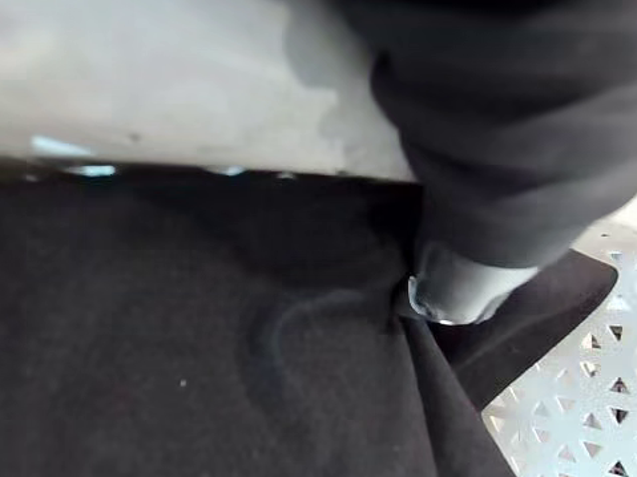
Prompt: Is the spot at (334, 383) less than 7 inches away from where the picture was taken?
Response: Yes

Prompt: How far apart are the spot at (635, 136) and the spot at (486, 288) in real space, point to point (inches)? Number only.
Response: 1.7

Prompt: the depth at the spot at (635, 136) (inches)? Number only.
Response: 2.5

